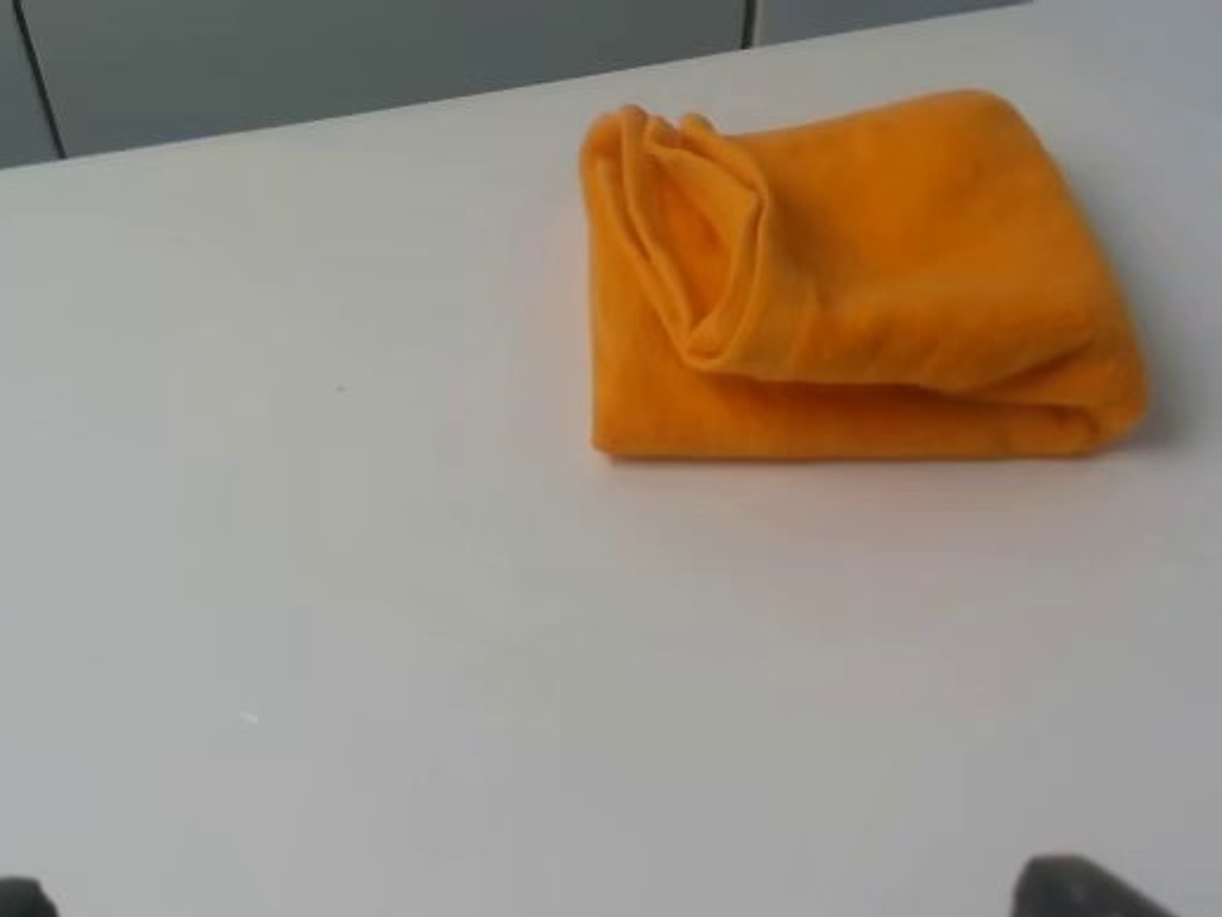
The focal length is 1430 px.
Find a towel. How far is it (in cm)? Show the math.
Pixel: (882, 282)
Endpoints: (592, 292), (1109, 269)
Size in pixels = √((1109 - 592)² + (292 - 269)²) = 518 px
True size ≈ 17.4 cm
Distance from the camera = focal length × true size / size in pixels = 1430 × 17.4 / 518 = 48.0 cm
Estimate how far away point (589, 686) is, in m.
0.450
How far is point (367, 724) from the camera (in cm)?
44.3
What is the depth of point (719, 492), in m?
0.503
